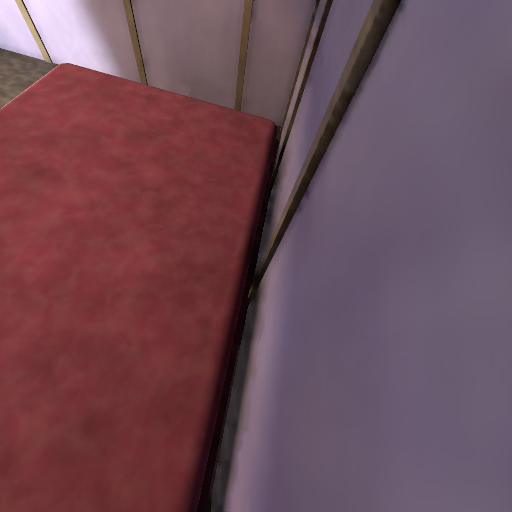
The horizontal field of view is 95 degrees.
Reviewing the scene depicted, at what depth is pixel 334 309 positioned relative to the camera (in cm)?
18.2

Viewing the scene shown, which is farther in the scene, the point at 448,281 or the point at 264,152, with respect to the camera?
the point at 264,152

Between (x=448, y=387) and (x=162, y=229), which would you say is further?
(x=162, y=229)

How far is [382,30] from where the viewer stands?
0.211 m

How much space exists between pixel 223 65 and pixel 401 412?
172.8 centimetres

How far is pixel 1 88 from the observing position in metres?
1.310

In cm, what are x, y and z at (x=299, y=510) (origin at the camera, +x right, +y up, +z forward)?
(3.0, -17.5, 16.2)

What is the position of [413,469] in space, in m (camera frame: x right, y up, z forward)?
(0.058, -0.079, 0.087)

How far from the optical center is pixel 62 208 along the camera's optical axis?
23.08 inches

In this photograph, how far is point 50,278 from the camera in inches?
19.81

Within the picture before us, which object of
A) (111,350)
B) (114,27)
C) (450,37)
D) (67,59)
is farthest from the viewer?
(67,59)

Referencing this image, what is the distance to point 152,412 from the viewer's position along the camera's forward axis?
42.5cm

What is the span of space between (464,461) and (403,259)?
0.078 meters

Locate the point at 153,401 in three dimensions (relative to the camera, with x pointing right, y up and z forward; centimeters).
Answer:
(-18.9, -26.8, 43.3)

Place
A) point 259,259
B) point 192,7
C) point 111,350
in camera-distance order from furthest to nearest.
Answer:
point 192,7 → point 259,259 → point 111,350

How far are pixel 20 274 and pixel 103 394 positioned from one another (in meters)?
0.314

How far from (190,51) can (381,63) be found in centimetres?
156.3

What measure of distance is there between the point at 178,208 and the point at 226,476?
2.071 ft

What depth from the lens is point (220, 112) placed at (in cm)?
89.0

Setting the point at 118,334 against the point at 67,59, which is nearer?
the point at 118,334

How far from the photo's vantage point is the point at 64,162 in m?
0.654

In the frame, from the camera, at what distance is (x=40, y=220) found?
1.842 ft

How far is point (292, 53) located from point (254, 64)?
21.5 cm
